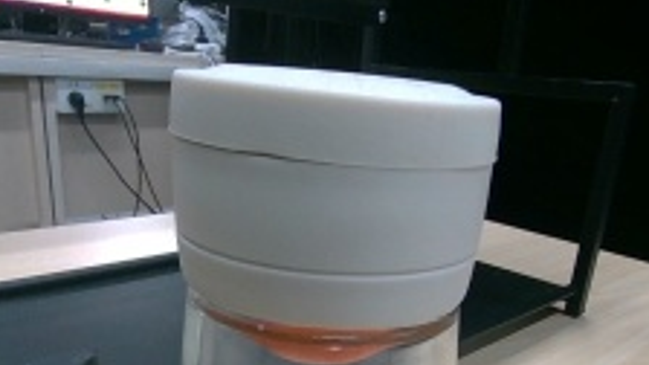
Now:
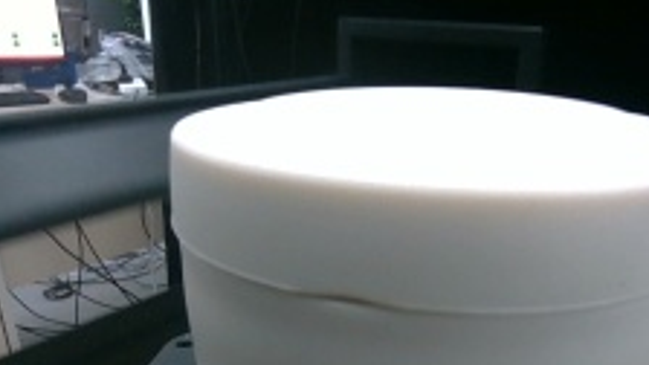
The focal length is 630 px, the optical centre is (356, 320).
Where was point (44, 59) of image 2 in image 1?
[130, 16]
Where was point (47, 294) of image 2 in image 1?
hidden
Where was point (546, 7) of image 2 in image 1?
out of view
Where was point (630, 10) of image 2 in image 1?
out of view
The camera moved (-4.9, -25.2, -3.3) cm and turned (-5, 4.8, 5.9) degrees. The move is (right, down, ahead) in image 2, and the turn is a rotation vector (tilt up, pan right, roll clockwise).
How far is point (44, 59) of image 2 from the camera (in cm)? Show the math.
Match in image 1: (130, 16)
Lens distortion: small
Without the rotation = (130, 16) rotated by (5, -4.8, -5.9) degrees = (20, -38)
Disparity in y = -38 - 59 = -97 px
Pixels from centre = -38 - 320 = -358 px
Depth = (focal length · move down - pixels from centre · move ahead) / disparity = (630 · (-25.2) - (-358) · (-3.3)) / (-97) = (-15876 - 1181.4) / (-97) = -17057.4 / (-97) = 175.8 cm
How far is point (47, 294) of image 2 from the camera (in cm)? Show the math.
Match in image 1: hidden, so can't triangulate
Estimated depth ≈ 220.3 cm
